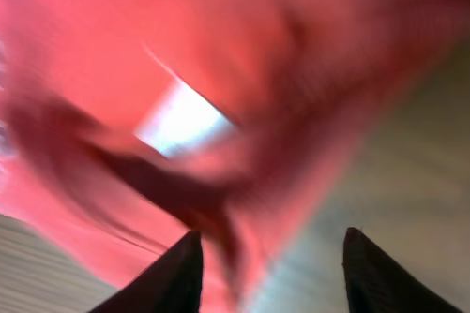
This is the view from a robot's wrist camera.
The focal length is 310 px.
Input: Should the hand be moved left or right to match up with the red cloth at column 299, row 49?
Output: right
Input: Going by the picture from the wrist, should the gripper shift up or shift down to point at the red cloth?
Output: up
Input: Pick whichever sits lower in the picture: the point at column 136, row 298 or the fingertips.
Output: the point at column 136, row 298
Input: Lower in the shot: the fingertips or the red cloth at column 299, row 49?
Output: the fingertips
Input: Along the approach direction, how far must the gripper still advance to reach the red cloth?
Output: 0.090 meters
